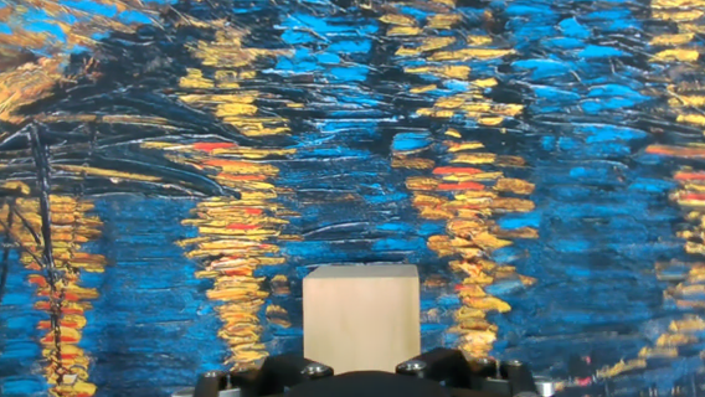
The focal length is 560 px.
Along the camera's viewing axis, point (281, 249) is 13.4 inches out.
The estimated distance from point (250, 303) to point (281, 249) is 1.5 inches.
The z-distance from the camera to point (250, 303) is 13.5 inches.
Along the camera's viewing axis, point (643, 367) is 12.7 inches out.
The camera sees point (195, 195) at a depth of 13.6 inches.
